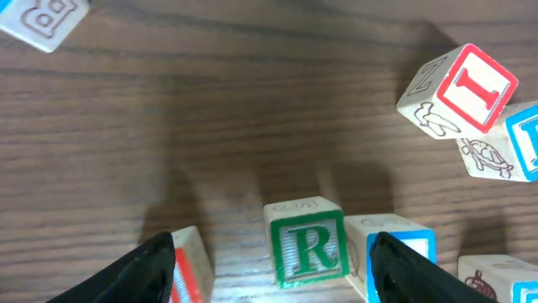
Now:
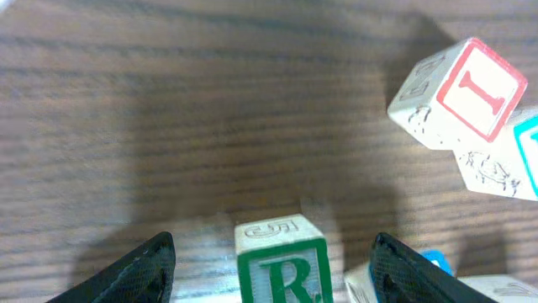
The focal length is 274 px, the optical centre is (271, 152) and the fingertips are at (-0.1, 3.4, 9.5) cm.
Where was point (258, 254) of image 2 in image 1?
[286, 223]
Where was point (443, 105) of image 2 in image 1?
[443, 100]
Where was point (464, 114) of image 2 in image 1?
[462, 107]
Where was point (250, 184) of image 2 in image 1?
[275, 170]
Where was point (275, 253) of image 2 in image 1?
[300, 222]
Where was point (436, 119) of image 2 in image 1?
[438, 112]
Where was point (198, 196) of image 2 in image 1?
[231, 179]
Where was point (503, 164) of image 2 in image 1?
[498, 152]
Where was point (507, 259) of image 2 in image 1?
[507, 241]
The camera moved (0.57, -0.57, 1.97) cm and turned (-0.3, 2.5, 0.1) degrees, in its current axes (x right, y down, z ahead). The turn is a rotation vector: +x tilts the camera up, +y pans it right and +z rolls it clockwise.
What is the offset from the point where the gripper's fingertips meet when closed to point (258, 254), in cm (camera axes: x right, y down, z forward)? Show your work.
Same point in image 1: (286, 223)
Lens distortion: small
Corrected for the turn = (286, 223) rotated by (0.3, -2.5, -0.1) degrees = (274, 221)
Disparity in y = 221 - 254 = -33 px
Pixels from centre = 221 - 152 = 69 px
Depth = (focal length * move down - pixels from centre * move ahead) / disparity = (274 * (-0.57) - 69 * 1.97) / (-33) = (-156.18 - 135.93) / (-33) = -292.11 / (-33) = 8.9 cm
Right of the camera = (x - centre x) * depth / focal length = (258 - 271) * 8.9 / 274 = -0.4 cm
Down from the camera = (y - centre y) * depth / focal length = (254 - 152) * 8.9 / 274 = 3.3 cm
Offset = (right, down, depth) - fingertips = (-0.4, 3.3, 8.9) - (-0.1, 3.4, 9.5) = (-0.3, -0.1, -0.6) cm
Between the fingers? yes
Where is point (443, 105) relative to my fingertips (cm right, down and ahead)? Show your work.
Same point in image 1: (443, 100)
Lens distortion: small
Corrected for the turn = (443, 100) rotated by (0.3, -2.5, -0.1) degrees = (427, 100)
Disparity in x = 427 - 443 = -16 px
Pixels from centre = 427 - 271 = 156 px
Depth = (focal length * move right - pixels from centre * move ahead) / disparity = (274 * 0.57 - 156 * 1.97) / (-16) = (156.18 - 307.32) / (-16) = -151.14 / (-16) = 9.4 cm
Right of the camera = (x - centre x) * depth / focal length = (443 - 271) * 9.4 / 274 = 5.9 cm
Down from the camera = (y - centre y) * depth / focal length = (105 - 152) * 9.4 / 274 = -1.6 cm
Offset = (right, down, depth) - fingertips = (5.9, -1.6, 9.4) - (-0.1, 3.4, 9.5) = (6.0, -5.0, -0.1) cm
Between the fingers? no
